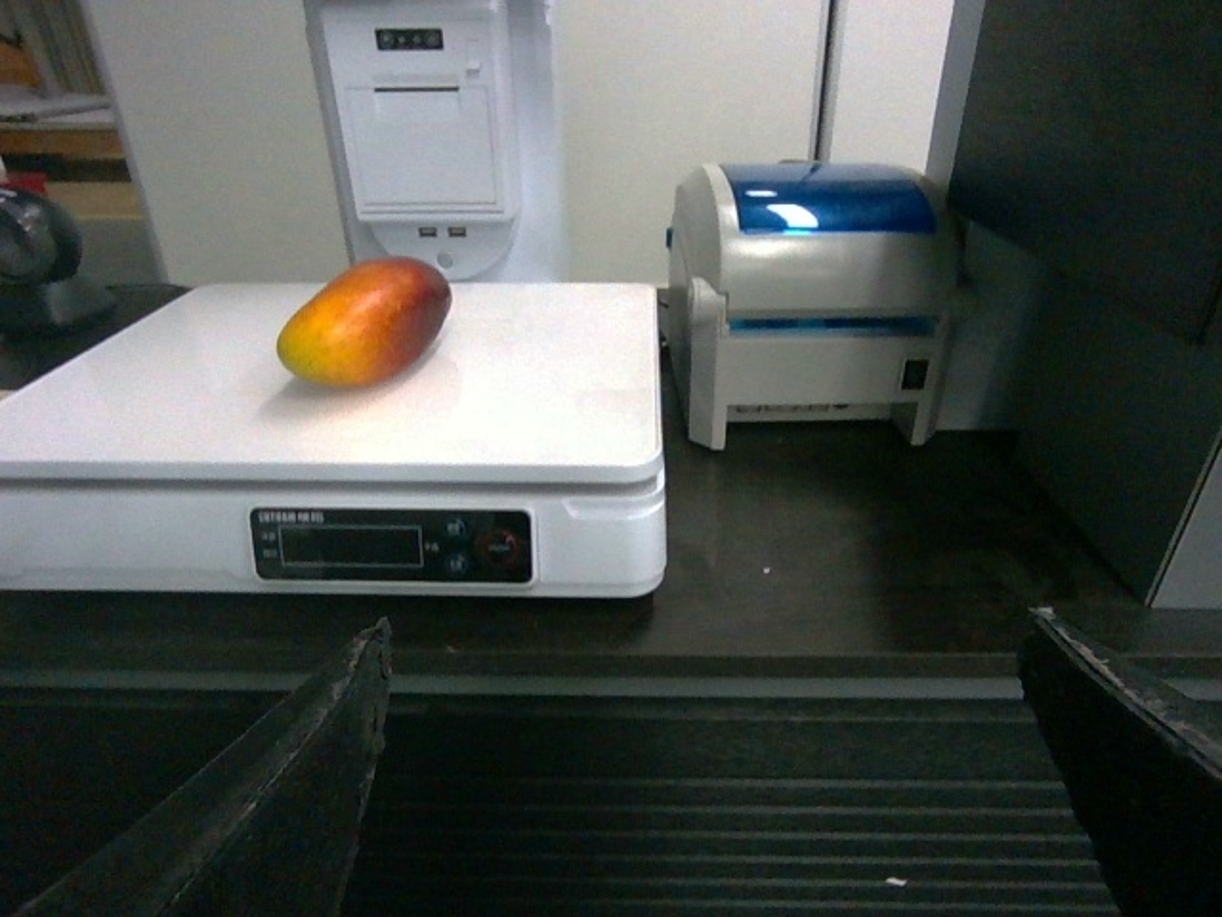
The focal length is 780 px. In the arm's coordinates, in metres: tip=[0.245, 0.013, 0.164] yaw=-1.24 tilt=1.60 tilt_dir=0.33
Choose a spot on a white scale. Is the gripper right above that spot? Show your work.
White scale: at (142, 497)
Spot straight below the gripper: below the image
Gap right in the image ~ -0.235 m
Gap up in the image ~ 0.226 m
Image right, in the arm's axes = (cos(yaw), sin(yaw)) = (cos(-1.24), sin(-1.24)) = (0.325, -0.946)
Image up, in the arm's axes = (-sin(yaw), cos(yaw)) = (0.946, 0.325)
Move = gap right * image right + gap up * image up = -0.235 * (0.325, -0.946) + 0.226 * (0.946, 0.325) = (0.137, 0.296) m
Target = tip + move = (0.245, 0.013) + (0.137, 0.296) = (0.382, 0.309) m
Length of the move = sqrt(0.137**2 + 0.296**2) = 0.326 m
Lined up (within 0.02 m)? 0.326 >= 0.02, so no
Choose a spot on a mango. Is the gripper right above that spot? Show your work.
Mango: at (367, 325)
Spot straight below the gripper: below the image
Gap right in the image ~ -0.144 m
Gap up in the image ~ 0.300 m
Image right, in the arm's axes = (cos(yaw), sin(yaw)) = (cos(-1.24), sin(-1.24)) = (0.325, -0.946)
Image up, in the arm's axes = (-sin(yaw), cos(yaw)) = (0.946, 0.325)
Move = gap right * image right + gap up * image up = -0.144 * (0.325, -0.946) + 0.300 * (0.946, 0.325) = (0.237, 0.234) m
Target = tip + move = (0.245, 0.013) + (0.237, 0.234) = (0.482, 0.247) m
Length of the move = sqrt(0.237**2 + 0.234**2) = 0.333 m
Lined up (within 0.02 m)? 0.333 >= 0.02, so no
